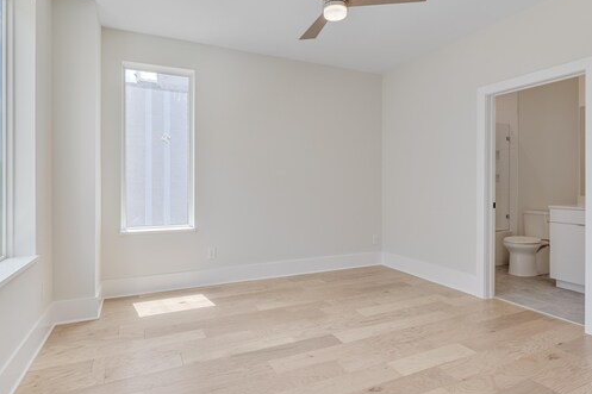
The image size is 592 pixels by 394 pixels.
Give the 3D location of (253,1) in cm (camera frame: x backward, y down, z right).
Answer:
(-289, -166, -37)

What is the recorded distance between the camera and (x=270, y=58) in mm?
4192

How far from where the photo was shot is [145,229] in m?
3.66

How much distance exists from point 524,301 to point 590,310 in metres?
0.77

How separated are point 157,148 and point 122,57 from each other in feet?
3.17

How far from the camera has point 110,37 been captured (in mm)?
3397

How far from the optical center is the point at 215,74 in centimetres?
389

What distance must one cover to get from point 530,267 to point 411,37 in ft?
10.3

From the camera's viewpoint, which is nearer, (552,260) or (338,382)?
(338,382)

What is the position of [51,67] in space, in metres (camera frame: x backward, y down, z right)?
(-2.70, -1.04, -1.95)

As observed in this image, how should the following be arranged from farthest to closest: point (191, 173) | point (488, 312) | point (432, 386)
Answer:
point (191, 173) > point (488, 312) > point (432, 386)

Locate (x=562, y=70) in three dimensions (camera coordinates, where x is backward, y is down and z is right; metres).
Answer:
(-2.88, -1.03, 2.17)

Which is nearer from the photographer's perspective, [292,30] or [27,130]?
[27,130]

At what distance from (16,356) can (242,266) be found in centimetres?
234

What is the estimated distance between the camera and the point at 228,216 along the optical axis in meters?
4.03

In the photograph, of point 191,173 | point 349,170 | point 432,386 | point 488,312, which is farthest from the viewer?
point 349,170

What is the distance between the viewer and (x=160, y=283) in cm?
370

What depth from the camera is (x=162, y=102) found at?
373 cm

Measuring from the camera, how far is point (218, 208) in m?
3.98

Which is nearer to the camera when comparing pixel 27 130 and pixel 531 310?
pixel 27 130

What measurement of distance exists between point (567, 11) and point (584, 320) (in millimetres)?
2531

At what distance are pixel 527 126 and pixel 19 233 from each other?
5.82m

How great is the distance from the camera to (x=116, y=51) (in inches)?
135
